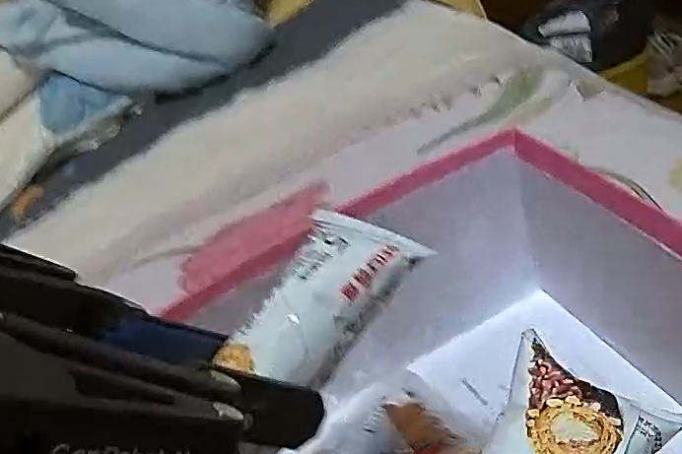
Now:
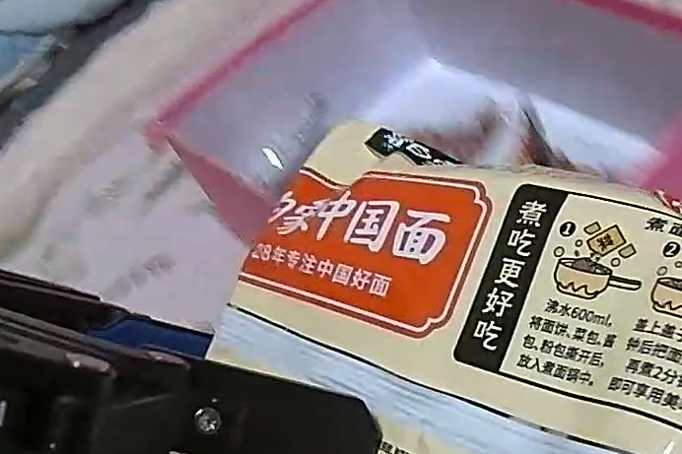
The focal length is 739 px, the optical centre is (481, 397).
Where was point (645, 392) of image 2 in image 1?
out of view
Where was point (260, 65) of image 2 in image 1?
hidden
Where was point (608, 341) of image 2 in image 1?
out of view
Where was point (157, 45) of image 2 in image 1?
[231, 148]
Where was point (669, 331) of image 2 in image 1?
out of view
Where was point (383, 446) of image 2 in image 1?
out of view
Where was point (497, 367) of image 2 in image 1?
out of view
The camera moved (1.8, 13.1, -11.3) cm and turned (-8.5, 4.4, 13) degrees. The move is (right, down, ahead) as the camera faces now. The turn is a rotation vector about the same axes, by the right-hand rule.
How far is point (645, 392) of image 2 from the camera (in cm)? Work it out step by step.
In image 1: out of view, so can't triangulate
Estimated depth ≈ 11.9 cm
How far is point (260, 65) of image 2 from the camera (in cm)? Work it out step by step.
In image 1: hidden, so can't triangulate
Estimated depth ≈ 42.9 cm
